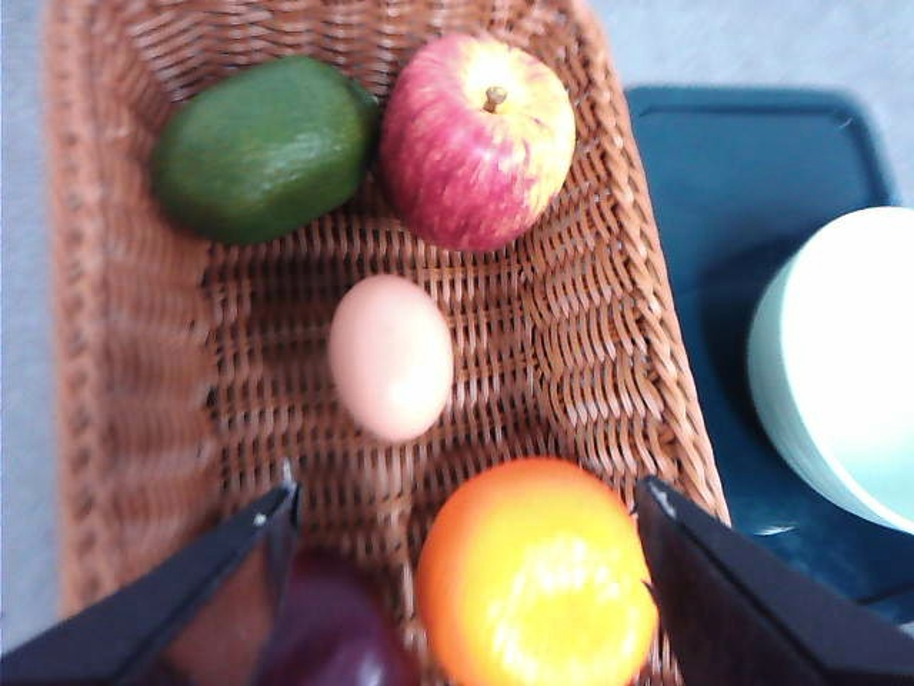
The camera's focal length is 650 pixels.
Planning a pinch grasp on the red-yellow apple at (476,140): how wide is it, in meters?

0.068

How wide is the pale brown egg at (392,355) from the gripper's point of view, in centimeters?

4.4

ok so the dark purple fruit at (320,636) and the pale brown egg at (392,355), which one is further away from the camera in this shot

pale brown egg

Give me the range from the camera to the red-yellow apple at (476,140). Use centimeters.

21.4

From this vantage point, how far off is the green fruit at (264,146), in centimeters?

21.1

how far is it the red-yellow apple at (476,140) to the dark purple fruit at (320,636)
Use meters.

0.156

